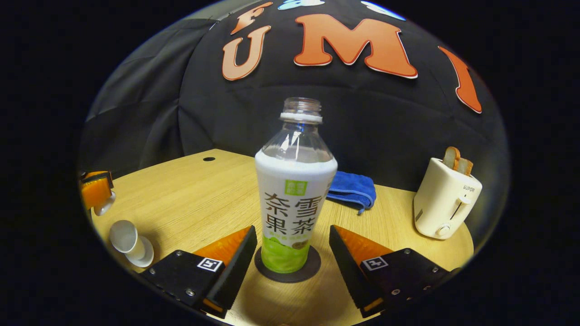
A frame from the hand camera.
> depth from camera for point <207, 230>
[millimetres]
Around 194 millimetres
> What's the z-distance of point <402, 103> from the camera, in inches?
Around 9.7 inches
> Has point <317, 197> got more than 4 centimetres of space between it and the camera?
Yes
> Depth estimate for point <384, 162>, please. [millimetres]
Around 340 millimetres
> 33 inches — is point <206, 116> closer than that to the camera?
Yes
